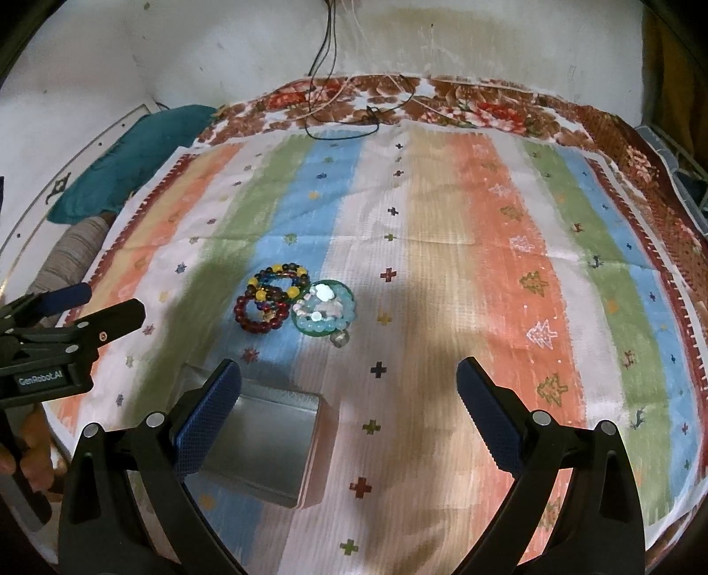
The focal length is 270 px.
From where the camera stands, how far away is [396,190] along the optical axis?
1.340ft

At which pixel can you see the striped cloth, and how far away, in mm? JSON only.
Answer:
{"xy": [487, 221], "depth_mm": 355}

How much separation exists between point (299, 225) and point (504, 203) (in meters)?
0.330

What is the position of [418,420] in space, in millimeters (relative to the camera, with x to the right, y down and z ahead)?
(58, 118, 219)

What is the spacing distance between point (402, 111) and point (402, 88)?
0.451ft

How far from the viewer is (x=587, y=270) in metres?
0.288

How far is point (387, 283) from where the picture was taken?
0.313 meters

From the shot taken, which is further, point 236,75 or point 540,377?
point 236,75

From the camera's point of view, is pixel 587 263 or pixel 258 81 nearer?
pixel 587 263

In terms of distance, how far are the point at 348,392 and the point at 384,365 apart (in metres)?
0.044

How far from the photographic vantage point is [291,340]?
289mm

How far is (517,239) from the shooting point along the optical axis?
1.087 feet

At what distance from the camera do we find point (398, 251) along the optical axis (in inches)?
13.28

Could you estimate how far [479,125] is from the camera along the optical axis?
563 millimetres

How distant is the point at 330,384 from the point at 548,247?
34.8cm

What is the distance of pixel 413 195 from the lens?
403 millimetres

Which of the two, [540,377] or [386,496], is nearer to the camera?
[386,496]

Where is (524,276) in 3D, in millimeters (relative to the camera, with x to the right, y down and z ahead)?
(217, -16, 296)
